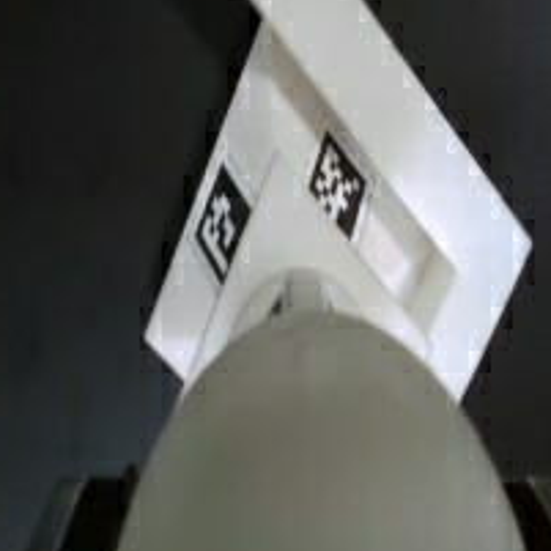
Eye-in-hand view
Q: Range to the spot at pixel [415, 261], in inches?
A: 6.9 inches.
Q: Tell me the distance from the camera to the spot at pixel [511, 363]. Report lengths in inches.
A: 7.7 inches.
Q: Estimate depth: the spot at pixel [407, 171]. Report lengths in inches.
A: 6.0 inches.
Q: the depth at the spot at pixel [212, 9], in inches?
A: 6.7 inches.
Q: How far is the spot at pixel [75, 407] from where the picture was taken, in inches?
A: 7.6 inches.
